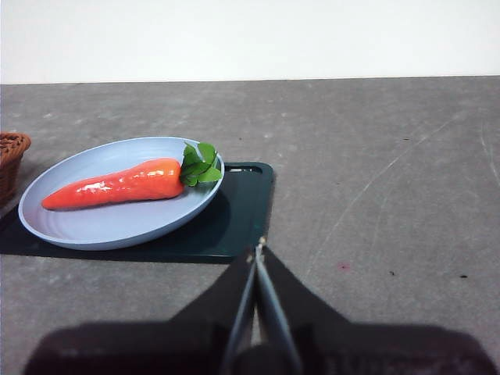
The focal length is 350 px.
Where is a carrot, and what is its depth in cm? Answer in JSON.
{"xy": [157, 179], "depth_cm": 34.7}
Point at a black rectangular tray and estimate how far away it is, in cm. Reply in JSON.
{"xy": [231, 224], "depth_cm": 33.4}
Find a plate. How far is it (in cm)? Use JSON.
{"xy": [110, 226], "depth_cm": 33.5}
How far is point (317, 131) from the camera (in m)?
0.51
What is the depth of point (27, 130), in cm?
57.6
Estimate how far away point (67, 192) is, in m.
0.35
